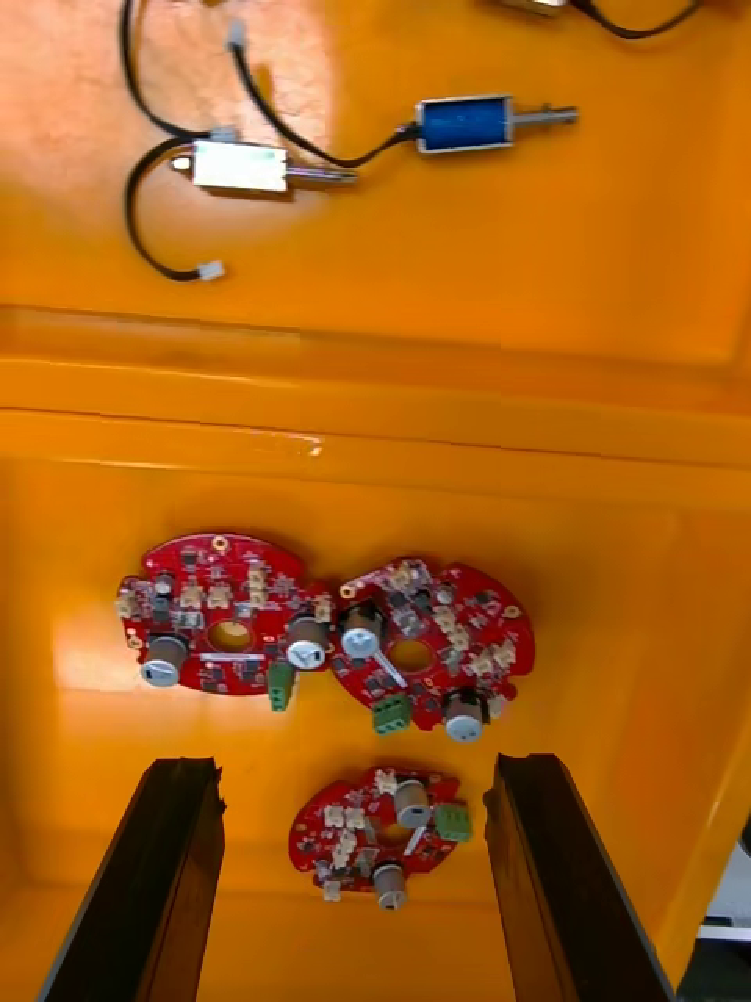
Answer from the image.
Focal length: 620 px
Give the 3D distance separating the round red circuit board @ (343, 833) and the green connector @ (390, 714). 2.9 in.
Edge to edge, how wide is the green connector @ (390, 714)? 0.7 in.
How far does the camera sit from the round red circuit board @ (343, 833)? 11.8 in.
